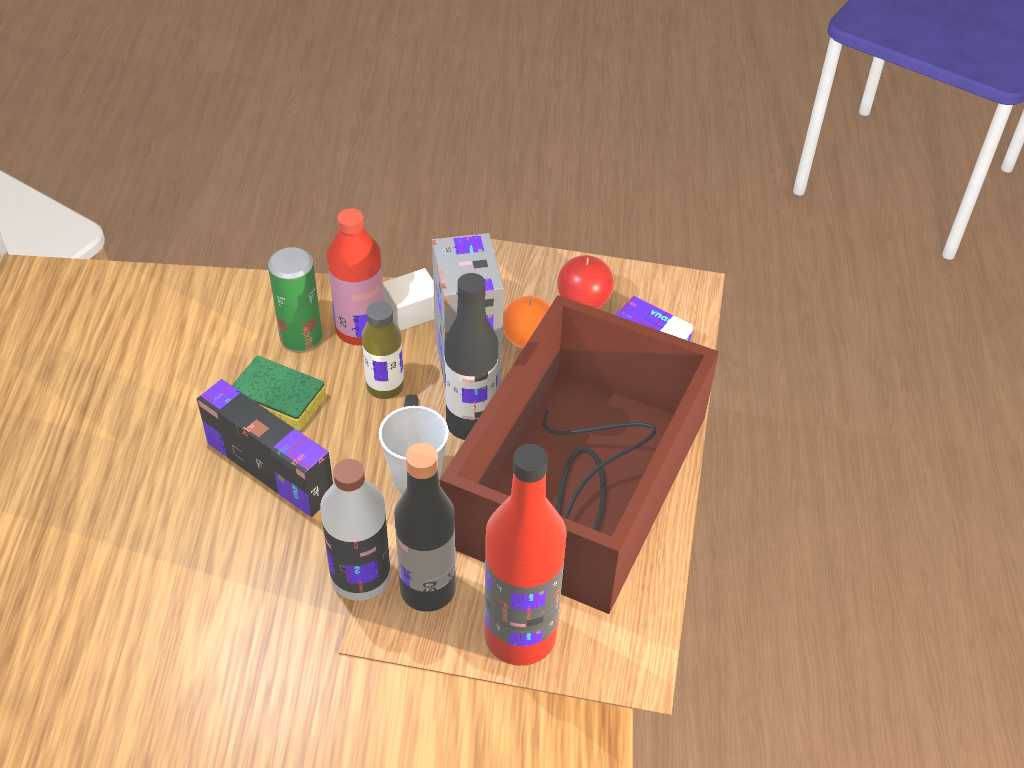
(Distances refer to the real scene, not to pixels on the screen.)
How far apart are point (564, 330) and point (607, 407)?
0.356ft

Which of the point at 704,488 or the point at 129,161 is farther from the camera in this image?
the point at 129,161

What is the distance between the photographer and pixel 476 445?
137.8cm

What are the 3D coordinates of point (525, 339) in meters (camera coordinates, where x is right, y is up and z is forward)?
(0.017, 0.054, 1.591)

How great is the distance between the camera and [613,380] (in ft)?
5.134

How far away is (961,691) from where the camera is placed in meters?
2.261

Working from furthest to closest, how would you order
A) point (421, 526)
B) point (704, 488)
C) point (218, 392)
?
point (704, 488)
point (218, 392)
point (421, 526)

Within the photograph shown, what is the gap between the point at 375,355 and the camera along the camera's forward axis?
1.514 meters

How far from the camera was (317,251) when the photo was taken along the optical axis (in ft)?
9.665

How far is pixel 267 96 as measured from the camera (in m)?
3.315

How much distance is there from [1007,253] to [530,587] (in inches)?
84.87

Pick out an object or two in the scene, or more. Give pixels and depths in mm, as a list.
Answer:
- bottle (382,352): 1509 mm

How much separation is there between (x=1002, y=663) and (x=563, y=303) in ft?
4.167

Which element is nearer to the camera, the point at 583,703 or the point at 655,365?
the point at 583,703

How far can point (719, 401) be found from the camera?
2682 mm

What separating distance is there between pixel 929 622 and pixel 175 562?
1479 millimetres

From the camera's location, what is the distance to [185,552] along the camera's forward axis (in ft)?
4.665

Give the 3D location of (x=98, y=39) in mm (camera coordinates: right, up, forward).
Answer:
(-1100, 916, 3459)
